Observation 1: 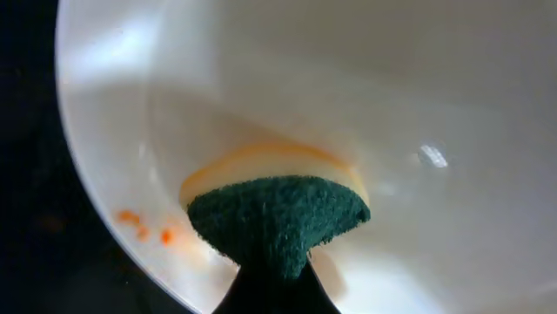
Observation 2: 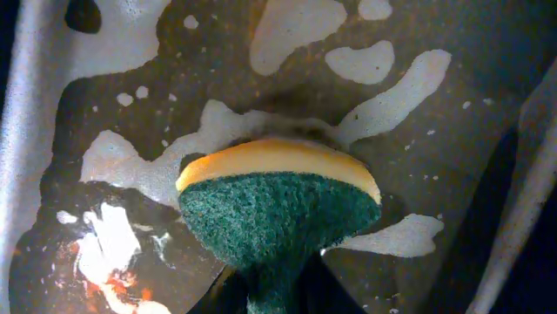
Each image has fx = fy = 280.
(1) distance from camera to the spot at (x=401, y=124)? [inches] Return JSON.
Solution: {"value_in": 3.4}
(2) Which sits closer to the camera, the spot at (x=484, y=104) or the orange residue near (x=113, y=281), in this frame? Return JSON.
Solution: {"value": "spot at (x=484, y=104)"}
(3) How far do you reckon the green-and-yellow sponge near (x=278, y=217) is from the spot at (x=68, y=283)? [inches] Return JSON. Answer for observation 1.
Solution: {"value_in": 4.8}
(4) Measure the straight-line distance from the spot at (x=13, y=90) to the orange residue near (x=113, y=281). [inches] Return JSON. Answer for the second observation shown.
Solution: {"value_in": 3.1}
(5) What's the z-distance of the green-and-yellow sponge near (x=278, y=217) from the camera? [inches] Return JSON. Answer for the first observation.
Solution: {"value_in": 2.9}
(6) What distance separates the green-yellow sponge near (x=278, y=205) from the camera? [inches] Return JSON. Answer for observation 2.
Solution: {"value_in": 2.9}
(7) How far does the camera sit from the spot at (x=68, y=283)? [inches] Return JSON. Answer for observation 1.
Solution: {"value_in": 5.1}
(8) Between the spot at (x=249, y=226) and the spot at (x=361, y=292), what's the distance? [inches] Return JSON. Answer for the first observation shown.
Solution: {"value_in": 3.2}
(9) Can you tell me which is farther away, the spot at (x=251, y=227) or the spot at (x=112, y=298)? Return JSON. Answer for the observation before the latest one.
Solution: {"value": "spot at (x=112, y=298)"}
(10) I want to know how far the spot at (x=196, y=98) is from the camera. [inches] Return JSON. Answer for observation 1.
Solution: {"value_in": 4.2}
